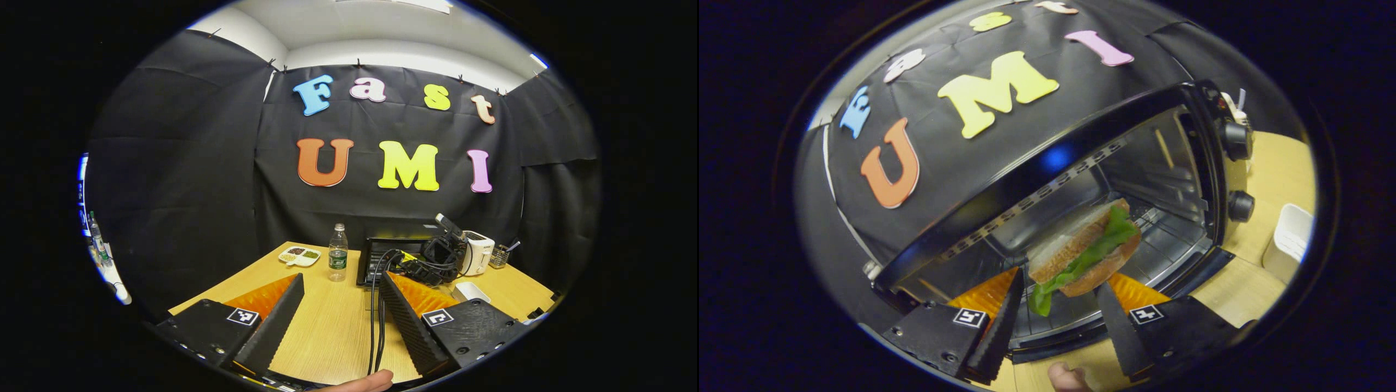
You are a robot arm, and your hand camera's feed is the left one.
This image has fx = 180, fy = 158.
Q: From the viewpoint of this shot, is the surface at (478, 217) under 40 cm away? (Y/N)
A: N
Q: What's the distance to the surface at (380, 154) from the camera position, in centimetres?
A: approximately 90.5 cm
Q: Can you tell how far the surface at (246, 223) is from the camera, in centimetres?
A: approximately 82.3 cm
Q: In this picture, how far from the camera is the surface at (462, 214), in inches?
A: approximately 32.6 in
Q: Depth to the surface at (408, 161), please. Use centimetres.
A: approximately 89.0 cm
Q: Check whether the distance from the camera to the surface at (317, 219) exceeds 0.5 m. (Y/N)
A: Y
